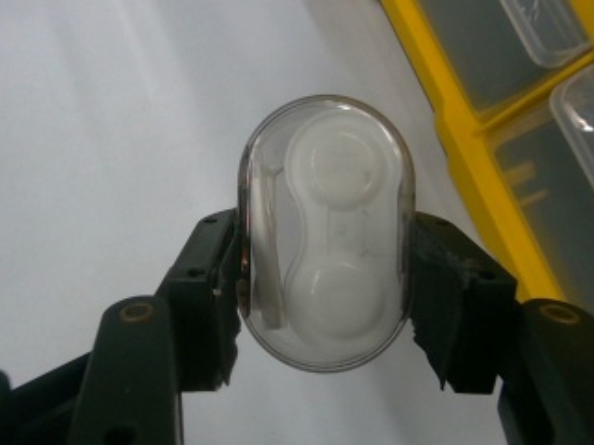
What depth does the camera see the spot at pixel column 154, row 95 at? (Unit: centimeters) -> Roughly 23.6 cm.
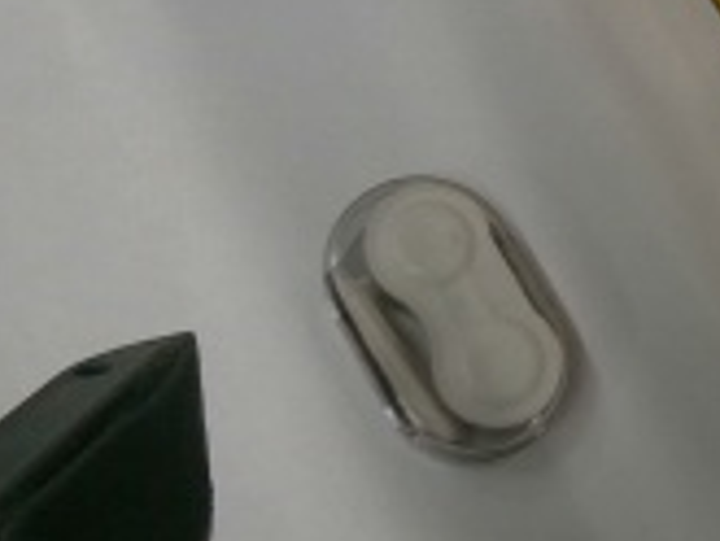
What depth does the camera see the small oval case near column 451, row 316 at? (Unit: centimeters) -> Roughly 20.0 cm.
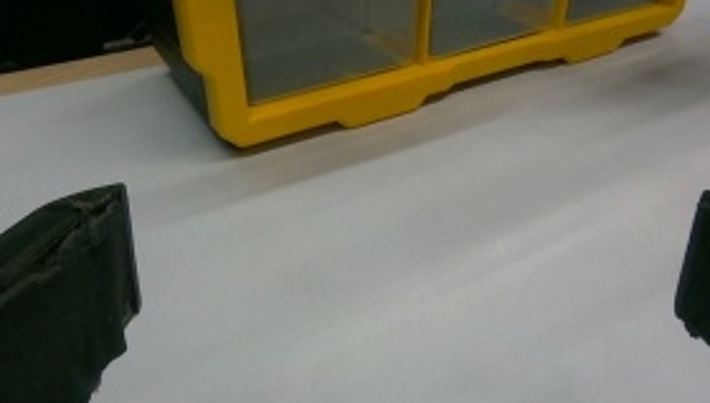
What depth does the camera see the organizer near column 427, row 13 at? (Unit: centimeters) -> Roughly 33.0 cm.
